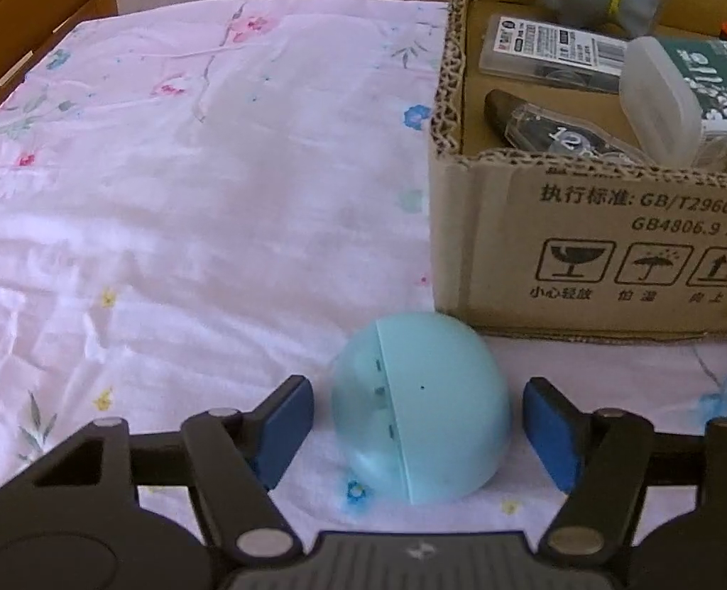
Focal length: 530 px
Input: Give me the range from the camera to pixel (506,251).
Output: 13.6 cm
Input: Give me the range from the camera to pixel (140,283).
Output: 19.3 cm
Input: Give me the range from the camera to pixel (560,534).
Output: 6.1 cm
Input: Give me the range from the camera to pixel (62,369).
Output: 17.4 cm
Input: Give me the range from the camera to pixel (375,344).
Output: 14.6 cm
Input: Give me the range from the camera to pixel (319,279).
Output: 19.2 cm
